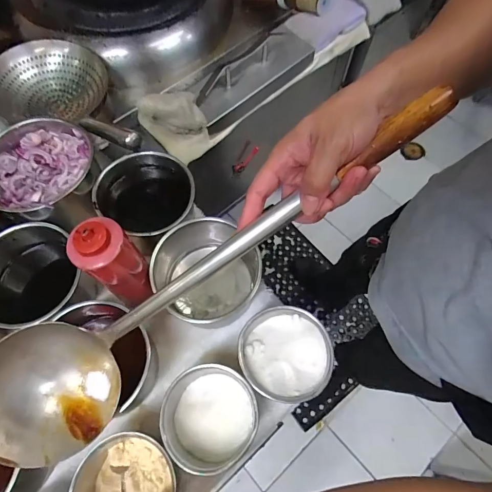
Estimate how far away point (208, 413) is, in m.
0.427
